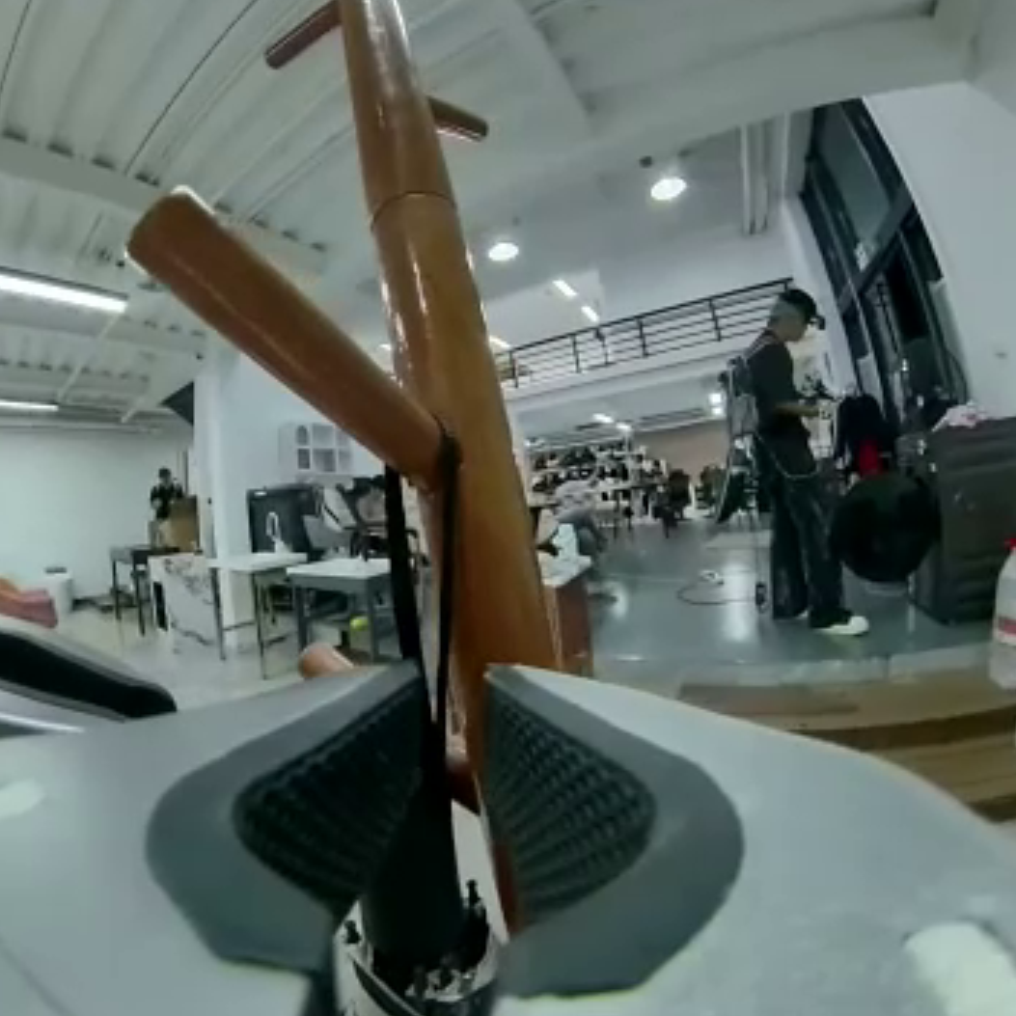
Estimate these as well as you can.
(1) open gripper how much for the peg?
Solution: 18 mm
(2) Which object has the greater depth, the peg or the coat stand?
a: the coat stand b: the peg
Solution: a
